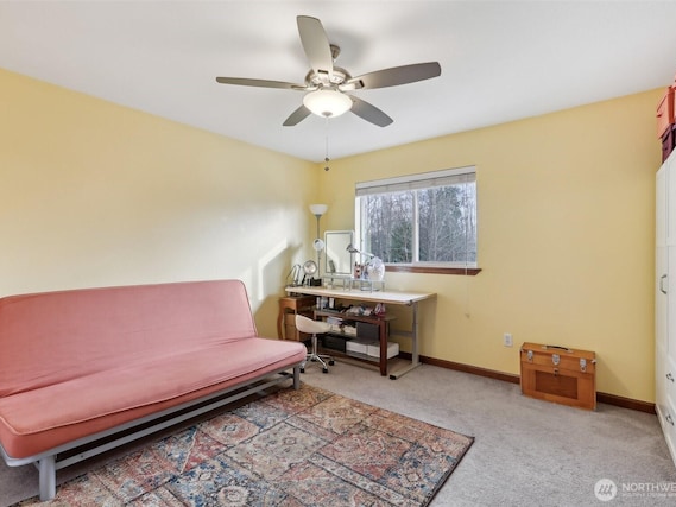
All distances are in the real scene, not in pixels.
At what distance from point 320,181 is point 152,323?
2875 millimetres

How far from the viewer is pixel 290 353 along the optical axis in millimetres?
2999

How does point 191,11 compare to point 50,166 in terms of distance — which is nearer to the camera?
point 191,11

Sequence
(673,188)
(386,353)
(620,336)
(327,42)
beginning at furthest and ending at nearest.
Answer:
(386,353) → (620,336) → (673,188) → (327,42)

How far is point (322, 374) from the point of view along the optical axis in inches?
139

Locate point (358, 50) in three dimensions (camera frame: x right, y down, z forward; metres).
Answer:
(0.12, -1.22, 2.18)

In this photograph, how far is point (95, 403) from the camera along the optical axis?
1925 millimetres

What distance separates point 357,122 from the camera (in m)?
3.35

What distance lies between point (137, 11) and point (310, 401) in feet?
9.13

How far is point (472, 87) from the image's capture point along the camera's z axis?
2675 millimetres

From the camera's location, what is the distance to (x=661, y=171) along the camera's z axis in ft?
8.37

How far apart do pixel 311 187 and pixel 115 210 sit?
8.16 ft

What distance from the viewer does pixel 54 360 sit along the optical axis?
225 centimetres

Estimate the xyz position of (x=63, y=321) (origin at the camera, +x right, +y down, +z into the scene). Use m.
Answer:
(-1.85, 0.46, 2.37)

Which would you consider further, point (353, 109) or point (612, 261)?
point (612, 261)

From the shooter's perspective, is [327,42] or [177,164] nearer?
[327,42]

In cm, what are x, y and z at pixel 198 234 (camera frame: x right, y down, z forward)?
(-136, -19, 349)

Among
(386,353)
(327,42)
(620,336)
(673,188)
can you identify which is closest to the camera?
(327,42)

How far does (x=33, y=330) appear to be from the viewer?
2.24m

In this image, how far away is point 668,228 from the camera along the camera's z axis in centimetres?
232

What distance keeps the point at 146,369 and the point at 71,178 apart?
1538mm

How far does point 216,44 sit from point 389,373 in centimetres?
306

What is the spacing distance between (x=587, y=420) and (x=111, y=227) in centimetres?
388
